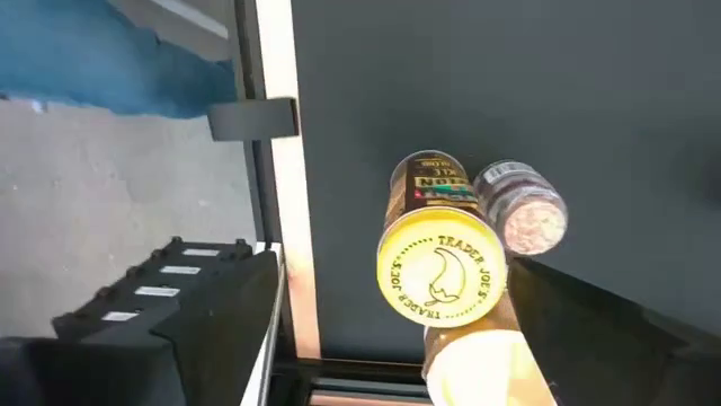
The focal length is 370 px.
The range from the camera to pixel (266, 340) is 245mm.
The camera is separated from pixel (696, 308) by 248mm.
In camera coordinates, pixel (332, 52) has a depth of 217mm.
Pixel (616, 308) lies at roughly 71mm from the camera.
